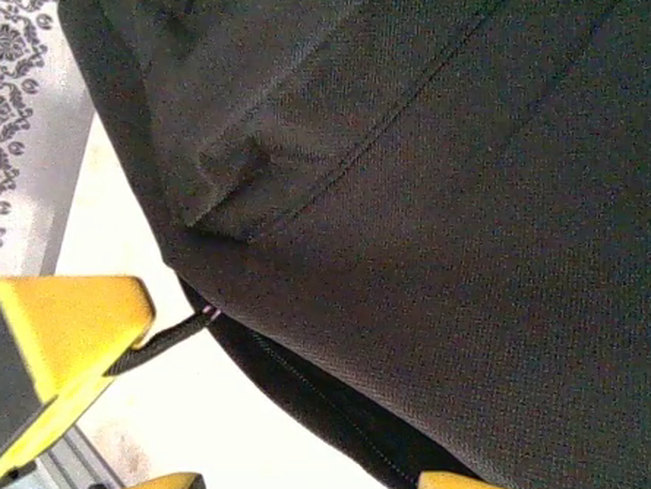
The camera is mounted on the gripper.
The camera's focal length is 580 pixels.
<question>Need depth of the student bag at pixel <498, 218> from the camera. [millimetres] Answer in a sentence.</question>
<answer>Along the camera's viewing axis, the student bag at pixel <498, 218> is 166 millimetres out.</answer>
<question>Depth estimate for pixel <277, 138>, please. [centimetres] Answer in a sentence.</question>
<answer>The distance from the camera to pixel <277, 138> is 18.9 centimetres.</answer>
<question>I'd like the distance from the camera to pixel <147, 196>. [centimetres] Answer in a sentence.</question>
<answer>From the lens, pixel <147, 196> is about 23.2 centimetres away.</answer>
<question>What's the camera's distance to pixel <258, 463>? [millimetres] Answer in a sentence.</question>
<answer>The range from the camera to pixel <258, 463> is 344 millimetres.</answer>
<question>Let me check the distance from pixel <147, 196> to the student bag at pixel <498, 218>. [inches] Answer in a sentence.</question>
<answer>The distance of pixel <147, 196> from the student bag at pixel <498, 218> is about 5.5 inches.</answer>
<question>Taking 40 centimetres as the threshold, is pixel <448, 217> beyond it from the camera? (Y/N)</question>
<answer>N.</answer>
